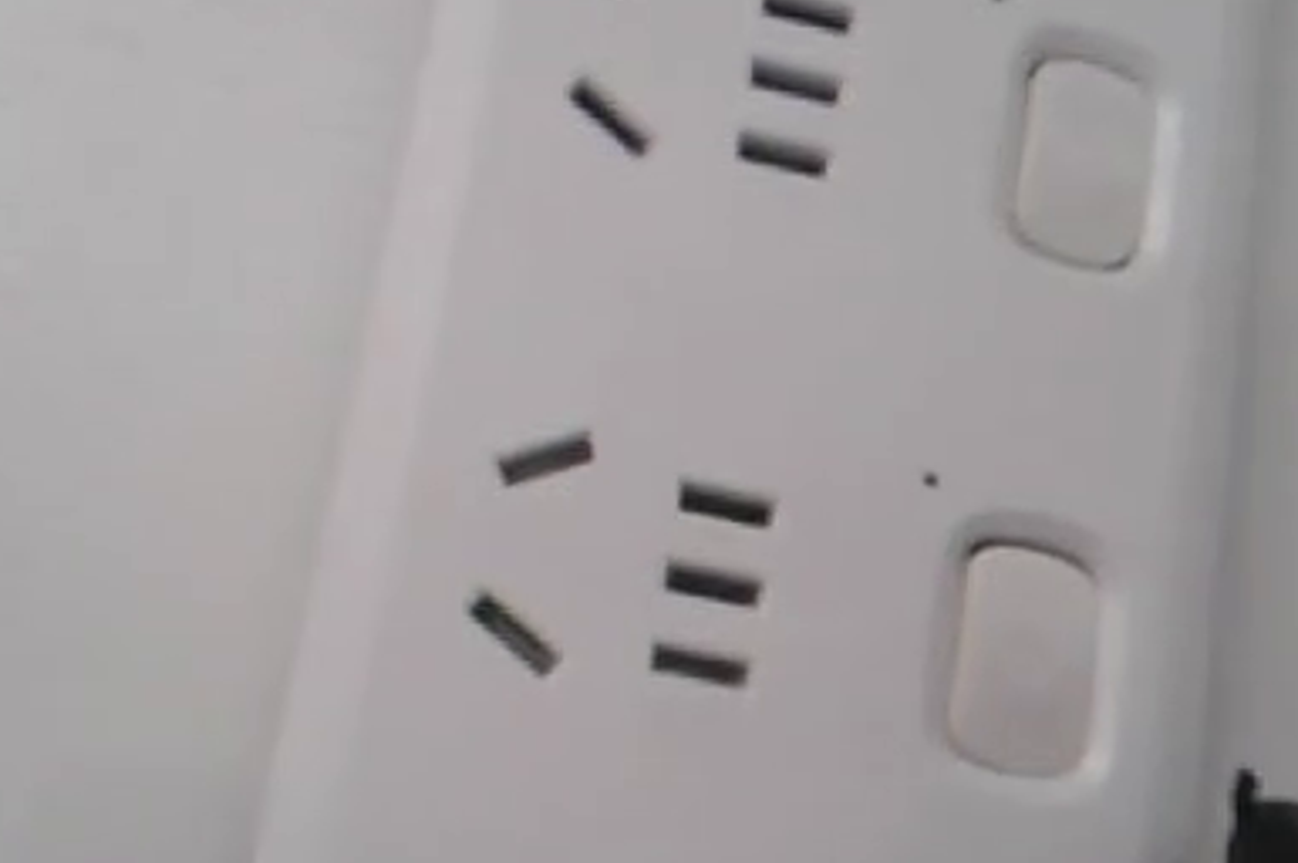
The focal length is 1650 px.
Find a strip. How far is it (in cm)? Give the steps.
Pixel: (773, 692)
Edge pixels: (340, 456), (1214, 604)
Size in pixels = sqrt((1214 - 340)^2 + (604 - 456)^2) = 886 px
Real size: about 7.2 cm
Depth = focal length * real size / size in pixels = 1650 * 7.2 / 886 = 13.4 cm
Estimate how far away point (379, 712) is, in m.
0.121
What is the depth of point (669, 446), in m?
0.130
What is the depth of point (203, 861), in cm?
14.3
